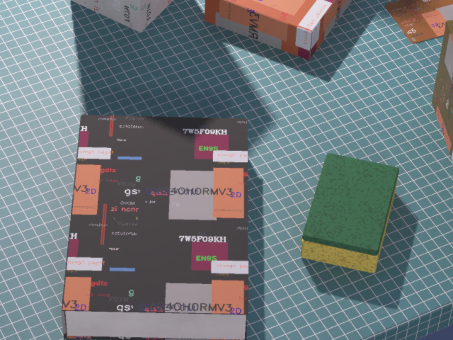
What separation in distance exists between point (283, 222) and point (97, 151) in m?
0.151

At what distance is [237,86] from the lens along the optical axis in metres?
1.253

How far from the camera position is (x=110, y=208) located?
3.656 ft

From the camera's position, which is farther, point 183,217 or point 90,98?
point 90,98

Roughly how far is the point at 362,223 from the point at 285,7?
0.778ft

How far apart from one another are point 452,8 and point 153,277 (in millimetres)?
415

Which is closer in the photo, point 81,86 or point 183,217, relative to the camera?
point 183,217

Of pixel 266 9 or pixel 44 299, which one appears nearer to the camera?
pixel 44 299

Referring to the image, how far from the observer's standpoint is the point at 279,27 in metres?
1.265

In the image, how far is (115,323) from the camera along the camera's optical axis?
3.494 ft

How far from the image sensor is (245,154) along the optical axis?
115.5cm

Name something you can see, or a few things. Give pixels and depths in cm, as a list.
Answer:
- book (158, 230): 110.1 cm

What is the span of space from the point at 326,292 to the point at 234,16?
28.7 centimetres

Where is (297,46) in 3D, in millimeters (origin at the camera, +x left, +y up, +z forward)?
(-60, 103, 1270)

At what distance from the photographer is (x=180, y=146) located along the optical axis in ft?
3.801

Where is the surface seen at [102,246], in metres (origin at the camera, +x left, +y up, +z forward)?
(0.089, -0.055, 1.090)

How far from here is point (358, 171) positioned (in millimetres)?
1156

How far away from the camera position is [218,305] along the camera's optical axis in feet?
3.468
